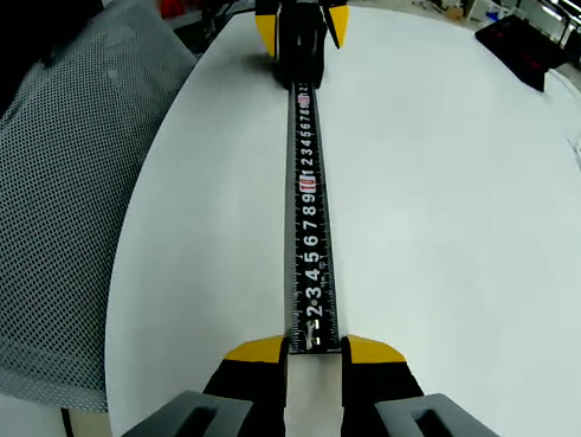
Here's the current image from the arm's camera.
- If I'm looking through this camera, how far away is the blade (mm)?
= 145
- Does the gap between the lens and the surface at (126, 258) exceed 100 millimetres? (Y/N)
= Y
